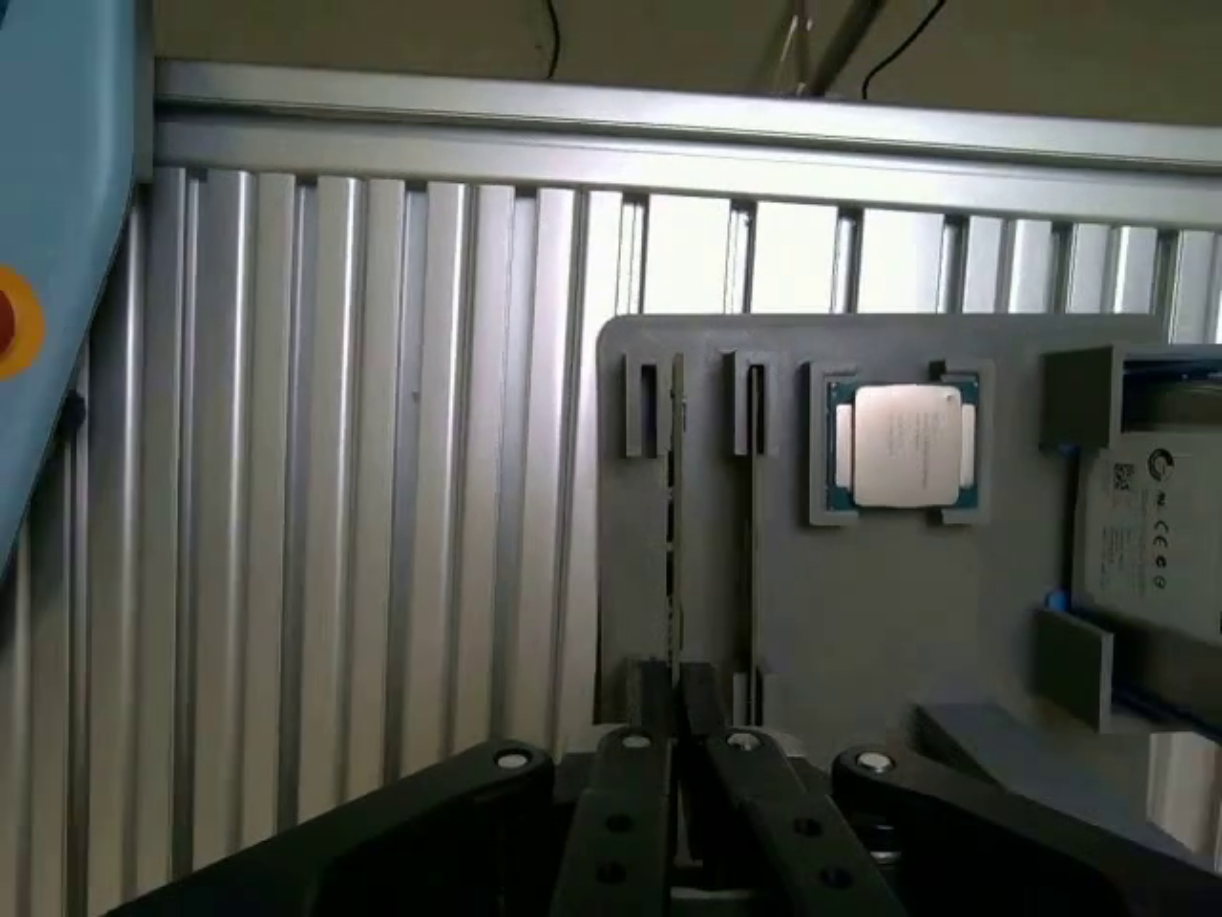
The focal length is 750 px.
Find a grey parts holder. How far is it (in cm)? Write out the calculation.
Position in the image: (884, 612)
Edge pixels: (600, 536), (1066, 536)
Span in pixels = 1066 - 600 = 466 px
True span ~ 17.1 cm
Depth = focal length * true span / span in pixels = 750 * 17.1 / 466 = 27.5 cm
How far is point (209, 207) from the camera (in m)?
0.270
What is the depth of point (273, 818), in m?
0.281
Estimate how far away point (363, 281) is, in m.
0.275
